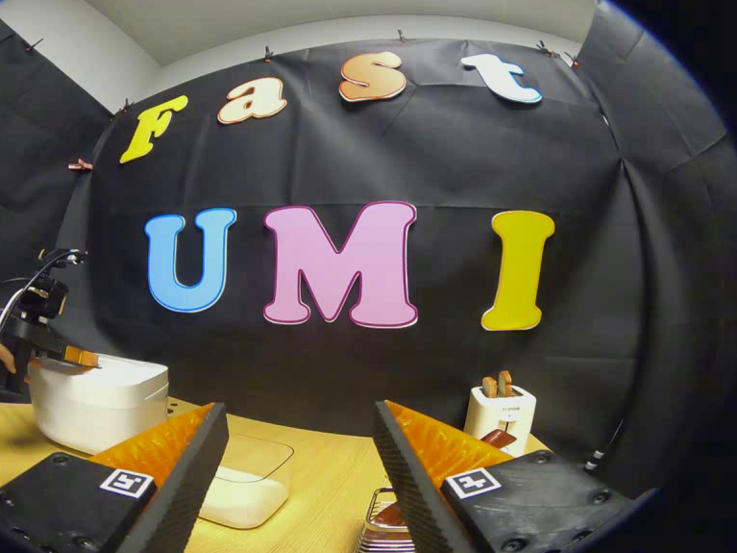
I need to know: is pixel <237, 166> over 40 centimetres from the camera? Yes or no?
yes
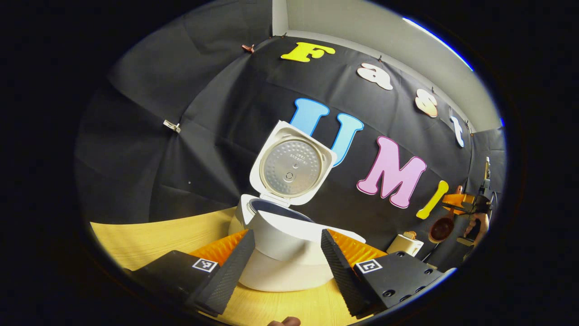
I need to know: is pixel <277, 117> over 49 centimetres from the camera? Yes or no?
yes
